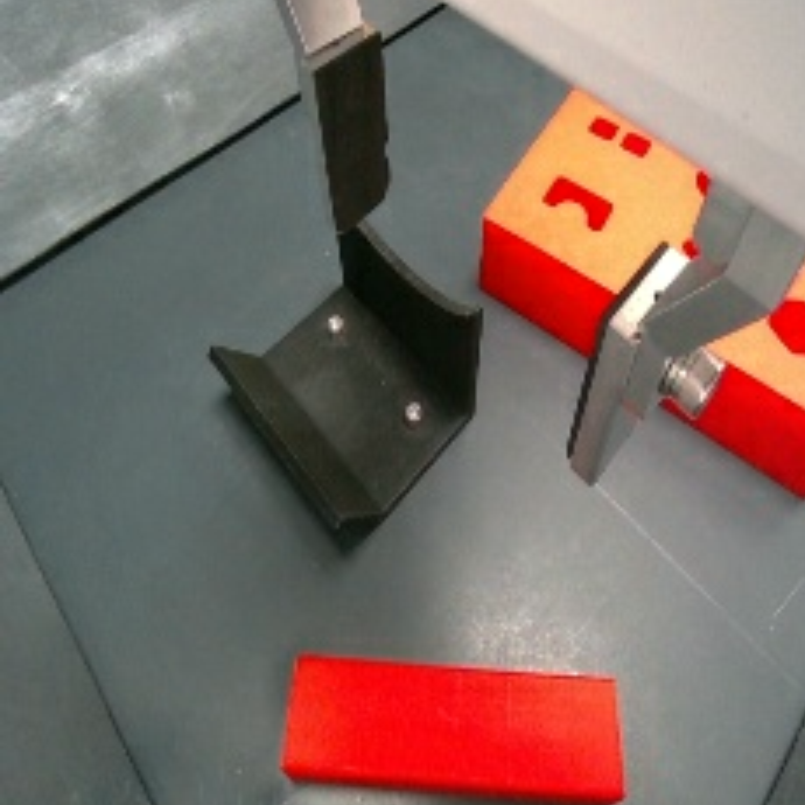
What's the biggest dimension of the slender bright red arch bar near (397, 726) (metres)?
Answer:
0.148 meters
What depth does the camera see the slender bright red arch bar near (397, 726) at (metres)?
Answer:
0.244 meters
